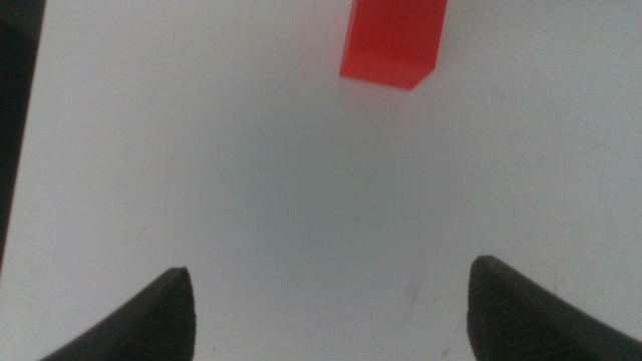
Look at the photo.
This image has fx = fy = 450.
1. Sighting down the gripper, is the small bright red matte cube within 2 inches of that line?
No
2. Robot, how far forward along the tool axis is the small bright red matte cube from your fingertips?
Approx. 6.3 inches
